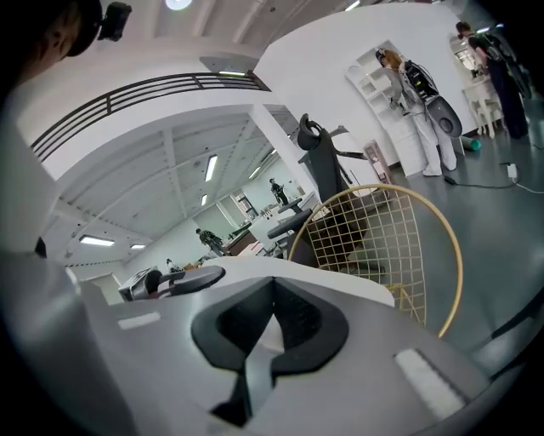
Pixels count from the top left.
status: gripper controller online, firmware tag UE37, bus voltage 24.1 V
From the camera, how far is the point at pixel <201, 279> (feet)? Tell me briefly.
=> 0.6 feet from the camera.
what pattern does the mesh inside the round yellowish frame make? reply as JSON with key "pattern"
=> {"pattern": "grid"}
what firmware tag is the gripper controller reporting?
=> The gripper controller reports firmware tag UE37.
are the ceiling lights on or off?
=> The ceiling lights are on.
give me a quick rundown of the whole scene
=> It's a wide fisheye view of a big indoor space with white walls, an upper level with a dark railing and a grey-green floor. Several people are standing around, some wearing gear on their backs, with equipment and work areas behind. A pale surface and a dark gripper fill the foreground, with a netted hoop just beyond.
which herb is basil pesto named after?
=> Basil
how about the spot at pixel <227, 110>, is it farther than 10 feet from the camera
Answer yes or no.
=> no
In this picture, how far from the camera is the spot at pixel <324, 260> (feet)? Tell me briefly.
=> Around 1.7 feet.
